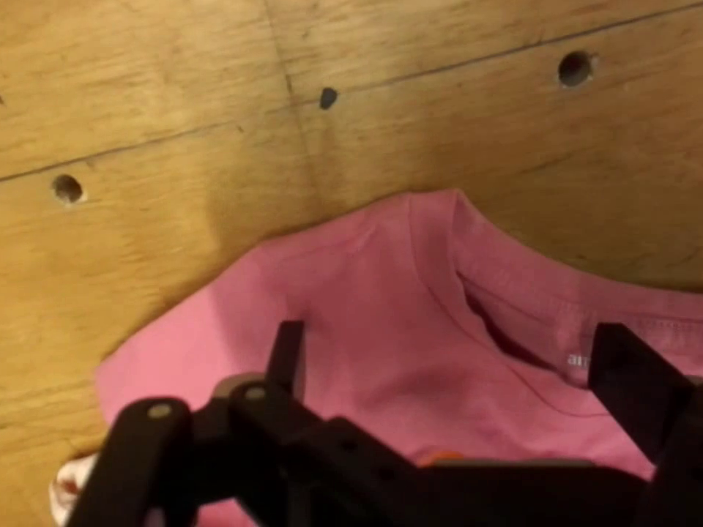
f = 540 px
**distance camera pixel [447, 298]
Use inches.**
6.8

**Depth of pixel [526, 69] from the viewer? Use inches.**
5.9

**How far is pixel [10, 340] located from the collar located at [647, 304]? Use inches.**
8.9

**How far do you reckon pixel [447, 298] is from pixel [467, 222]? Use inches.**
1.0

